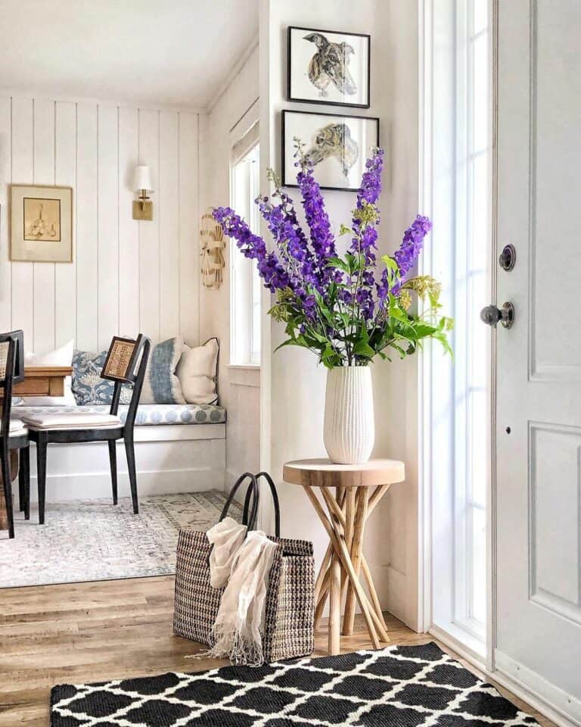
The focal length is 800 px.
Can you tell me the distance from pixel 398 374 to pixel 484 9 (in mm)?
1203

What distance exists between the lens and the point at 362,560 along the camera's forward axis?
8.38ft

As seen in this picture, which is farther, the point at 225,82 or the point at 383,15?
the point at 225,82

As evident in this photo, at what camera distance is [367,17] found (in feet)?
9.39

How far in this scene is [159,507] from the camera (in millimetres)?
4773

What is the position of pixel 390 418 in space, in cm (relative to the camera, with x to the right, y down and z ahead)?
(36, 20, 285)

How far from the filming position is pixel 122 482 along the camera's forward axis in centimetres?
517

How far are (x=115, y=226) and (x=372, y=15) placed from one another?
3.45 m

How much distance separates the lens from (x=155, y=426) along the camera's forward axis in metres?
5.23

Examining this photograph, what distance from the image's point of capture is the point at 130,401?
512 cm

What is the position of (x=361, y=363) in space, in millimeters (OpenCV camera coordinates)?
(230, -1, 2574)

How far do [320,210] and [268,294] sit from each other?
1.45 ft

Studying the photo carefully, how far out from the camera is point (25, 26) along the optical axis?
4.55 metres

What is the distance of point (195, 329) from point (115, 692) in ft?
13.7

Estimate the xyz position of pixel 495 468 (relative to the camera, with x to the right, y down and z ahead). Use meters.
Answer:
(0.56, 0.29, 2.21)

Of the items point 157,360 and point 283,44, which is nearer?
point 283,44

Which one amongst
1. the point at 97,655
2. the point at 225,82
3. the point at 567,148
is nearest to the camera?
the point at 567,148

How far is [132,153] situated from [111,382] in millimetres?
1718

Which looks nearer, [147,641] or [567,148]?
[567,148]

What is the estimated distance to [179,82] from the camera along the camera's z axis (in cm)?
550

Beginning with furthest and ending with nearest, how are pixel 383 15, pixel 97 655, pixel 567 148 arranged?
1. pixel 383 15
2. pixel 97 655
3. pixel 567 148

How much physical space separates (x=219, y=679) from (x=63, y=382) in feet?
7.88

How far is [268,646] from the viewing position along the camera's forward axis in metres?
2.31
